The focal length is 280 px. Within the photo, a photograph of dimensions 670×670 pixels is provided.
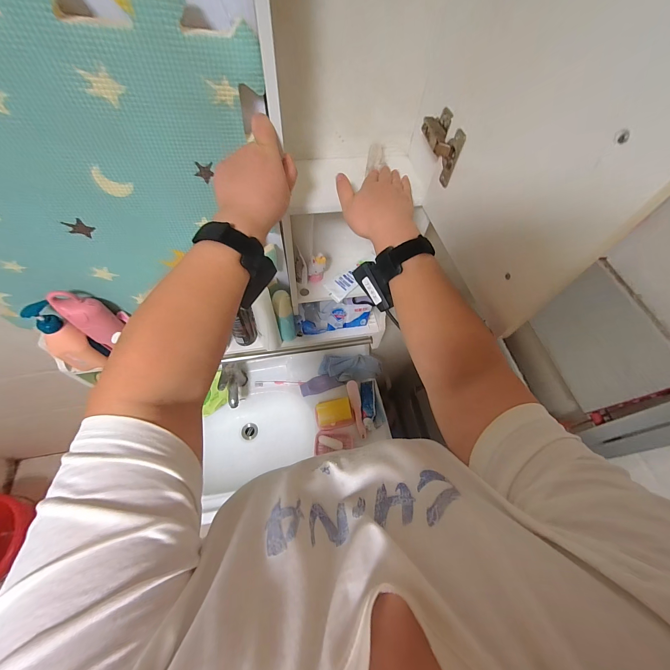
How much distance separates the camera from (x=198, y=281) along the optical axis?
243mm

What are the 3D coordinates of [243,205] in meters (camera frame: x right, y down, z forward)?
(-0.094, -0.134, 0.293)

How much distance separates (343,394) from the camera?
986 mm

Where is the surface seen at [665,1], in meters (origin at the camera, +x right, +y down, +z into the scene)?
(0.191, -0.193, 0.164)

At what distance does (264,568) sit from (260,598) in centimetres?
1.8

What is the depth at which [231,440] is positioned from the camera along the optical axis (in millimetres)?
1072

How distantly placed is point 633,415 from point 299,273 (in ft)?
2.094

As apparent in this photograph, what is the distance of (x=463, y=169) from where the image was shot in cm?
32.8

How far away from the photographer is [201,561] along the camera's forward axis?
18.2cm

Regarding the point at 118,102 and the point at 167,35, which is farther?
the point at 118,102

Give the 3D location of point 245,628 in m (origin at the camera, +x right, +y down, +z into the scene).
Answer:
(-0.046, 0.150, 0.145)

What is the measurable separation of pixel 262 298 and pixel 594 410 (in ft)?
2.164

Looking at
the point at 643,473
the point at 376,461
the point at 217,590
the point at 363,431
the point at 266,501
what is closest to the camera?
the point at 217,590

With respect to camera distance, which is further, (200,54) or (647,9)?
(200,54)

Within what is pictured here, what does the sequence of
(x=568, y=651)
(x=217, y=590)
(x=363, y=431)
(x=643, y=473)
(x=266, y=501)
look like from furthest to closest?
(x=363, y=431) > (x=643, y=473) > (x=266, y=501) > (x=217, y=590) > (x=568, y=651)

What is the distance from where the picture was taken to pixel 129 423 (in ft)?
0.631

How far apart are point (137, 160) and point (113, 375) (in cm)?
32.9

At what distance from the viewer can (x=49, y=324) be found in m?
0.555

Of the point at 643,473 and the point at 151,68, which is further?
the point at 643,473

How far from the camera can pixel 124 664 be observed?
126 millimetres

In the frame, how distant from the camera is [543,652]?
12.6cm

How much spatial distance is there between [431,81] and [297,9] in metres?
0.191

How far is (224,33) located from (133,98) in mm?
123
